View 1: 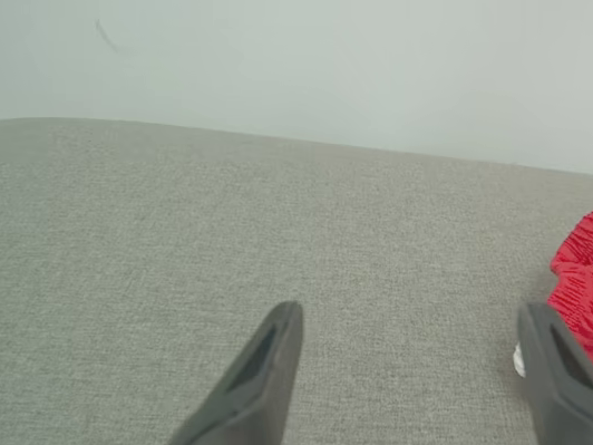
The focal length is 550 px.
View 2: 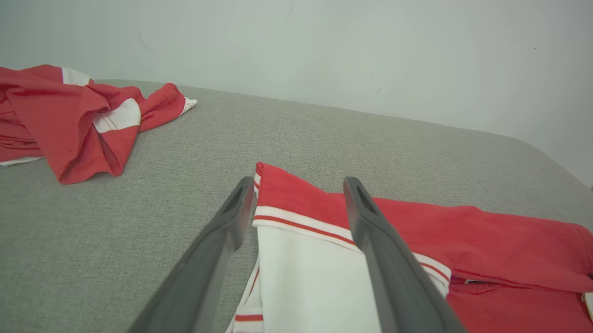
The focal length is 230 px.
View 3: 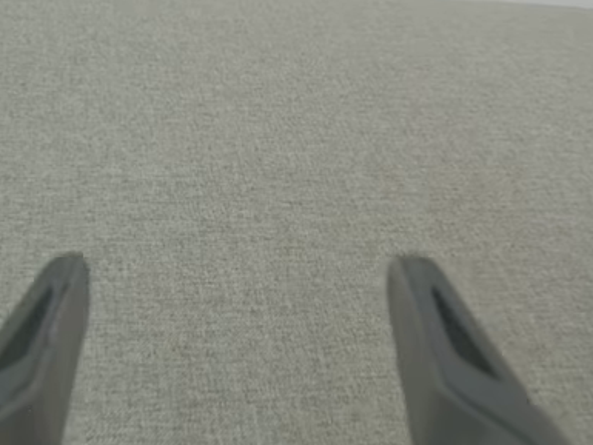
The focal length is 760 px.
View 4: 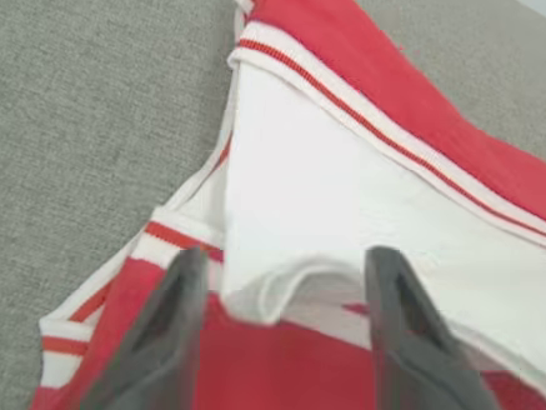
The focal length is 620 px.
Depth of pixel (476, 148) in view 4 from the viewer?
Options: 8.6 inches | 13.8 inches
8.6 inches
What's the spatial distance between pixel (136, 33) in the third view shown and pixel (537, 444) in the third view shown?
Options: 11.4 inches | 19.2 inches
11.4 inches
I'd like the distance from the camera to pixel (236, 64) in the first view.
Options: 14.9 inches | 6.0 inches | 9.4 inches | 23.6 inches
23.6 inches
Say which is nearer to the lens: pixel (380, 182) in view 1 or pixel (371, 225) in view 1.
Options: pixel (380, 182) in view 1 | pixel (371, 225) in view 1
pixel (371, 225) in view 1
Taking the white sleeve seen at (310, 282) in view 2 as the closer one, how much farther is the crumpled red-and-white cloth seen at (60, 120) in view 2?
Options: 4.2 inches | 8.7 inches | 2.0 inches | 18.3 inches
2.0 inches
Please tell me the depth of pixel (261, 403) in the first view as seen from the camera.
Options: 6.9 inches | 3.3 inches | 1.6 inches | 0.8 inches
3.3 inches
